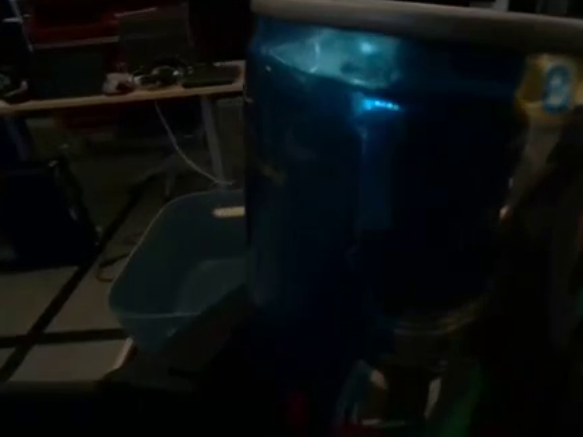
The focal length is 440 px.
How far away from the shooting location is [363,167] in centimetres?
6.5

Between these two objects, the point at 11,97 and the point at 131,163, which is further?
the point at 131,163

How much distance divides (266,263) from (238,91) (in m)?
2.311

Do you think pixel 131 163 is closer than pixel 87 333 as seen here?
No

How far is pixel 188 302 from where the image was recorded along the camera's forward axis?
25.00 inches

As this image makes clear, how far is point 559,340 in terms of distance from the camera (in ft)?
0.215

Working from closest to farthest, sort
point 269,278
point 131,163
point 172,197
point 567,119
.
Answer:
point 567,119, point 269,278, point 172,197, point 131,163

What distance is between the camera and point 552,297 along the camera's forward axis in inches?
2.67

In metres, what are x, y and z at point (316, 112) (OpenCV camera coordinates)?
(0.004, -0.016, 0.066)

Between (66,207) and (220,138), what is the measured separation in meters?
0.938

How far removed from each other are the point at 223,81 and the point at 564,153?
7.846 feet

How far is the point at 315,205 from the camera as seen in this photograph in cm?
7.0

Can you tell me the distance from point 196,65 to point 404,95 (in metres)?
2.740

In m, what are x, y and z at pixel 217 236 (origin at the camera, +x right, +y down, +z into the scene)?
(-0.113, 0.028, 0.688)

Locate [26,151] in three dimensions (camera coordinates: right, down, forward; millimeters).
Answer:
(-1649, -417, 2820)

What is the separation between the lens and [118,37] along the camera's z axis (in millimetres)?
3081

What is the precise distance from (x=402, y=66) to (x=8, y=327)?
2.358m

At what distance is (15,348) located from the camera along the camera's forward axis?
1864 mm

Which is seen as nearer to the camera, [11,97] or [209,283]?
[209,283]

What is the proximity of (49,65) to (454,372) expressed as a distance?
283.0cm

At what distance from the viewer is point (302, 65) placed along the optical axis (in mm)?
65

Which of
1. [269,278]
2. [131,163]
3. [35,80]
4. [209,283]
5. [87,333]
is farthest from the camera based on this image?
[131,163]

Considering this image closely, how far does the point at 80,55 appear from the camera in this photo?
240.9cm
